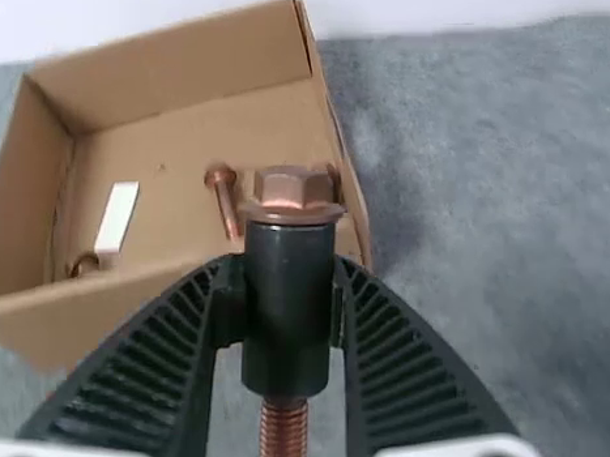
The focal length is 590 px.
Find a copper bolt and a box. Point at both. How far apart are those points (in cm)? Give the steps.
Copper bolt: pixel (282, 418), depth ≈ 12.7 cm
Box: pixel (226, 86), depth ≈ 42.8 cm
Difference across the image ≈ 12.9 cm
Depth difference = 42.8 − 12.7 = 30.1 cm
Straight-line distance = √(difference across the image² + depth difference²) = √(12.9² + 30.1²) = 32.7 cm
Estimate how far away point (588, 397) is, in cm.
26.4
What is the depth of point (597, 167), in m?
0.342
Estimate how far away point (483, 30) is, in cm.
43.9
